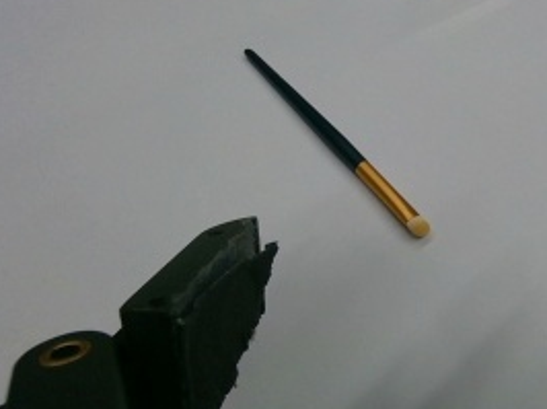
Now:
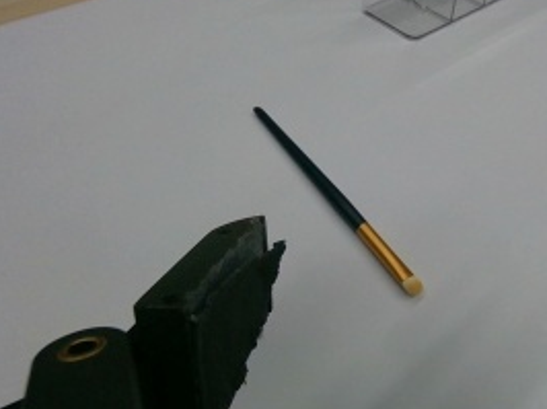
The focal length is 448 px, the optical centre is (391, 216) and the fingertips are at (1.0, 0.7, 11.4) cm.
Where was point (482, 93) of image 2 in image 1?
[491, 41]
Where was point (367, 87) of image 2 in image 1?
[367, 34]
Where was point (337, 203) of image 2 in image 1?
[335, 143]
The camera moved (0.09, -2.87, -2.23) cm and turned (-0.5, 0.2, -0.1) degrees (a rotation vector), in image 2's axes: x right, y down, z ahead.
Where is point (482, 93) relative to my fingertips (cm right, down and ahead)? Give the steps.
Same point in image 1: (491, 41)
Lens distortion: small
Without the rotation = (491, 41) rotated by (0.5, -0.2, 0.1) degrees = (490, 37)
Parallax in y = 37 - 93 = -56 px
Pixels from centre = 37 - 216 = -179 px
Depth = (focal length * move down - pixels from centre * move ahead) / parallax = (448 * (-2.87) - (-179) * (-2.23)) / (-56) = (-1285.76 - 399.17) / (-56) = -1684.93 / (-56) = 30.1 cm
Right of the camera = (x - centre x) * depth / focal length = (482 - 391) * 30.1 / 448 = 6.1 cm
Down from the camera = (y - centre y) * depth / focal length = (93 - 216) * 30.1 / 448 = -8.3 cm
Offset = (right, down, depth) - fingertips = (6.1, -8.3, 30.1) - (1.0, 0.7, 11.4) = (5.1, -9.0, 18.7) cm
Between the fingers? no
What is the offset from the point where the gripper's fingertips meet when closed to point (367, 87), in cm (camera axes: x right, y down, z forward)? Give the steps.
Same point in image 1: (367, 34)
Lens distortion: small
Without the rotation = (367, 34) rotated by (0.5, -0.2, 0.1) degrees = (366, 29)
Parallax in y = 29 - 87 = -58 px
Pixels from centre = 29 - 216 = -187 px
Depth = (focal length * move down - pixels from centre * move ahead) / parallax = (448 * (-2.87) - (-187) * (-2.23)) / (-58) = (-1285.76 - 417.01) / (-58) = -1702.77 / (-58) = 29.4 cm
Right of the camera = (x - centre x) * depth / focal length = (367 - 391) * 29.4 / 448 = -1.6 cm
Down from the camera = (y - centre y) * depth / focal length = (87 - 216) * 29.4 / 448 = -8.5 cm
Offset = (right, down, depth) - fingertips = (-1.6, -8.5, 29.4) - (1.0, 0.7, 11.4) = (-2.6, -9.2, 18.0) cm
Between the fingers? no
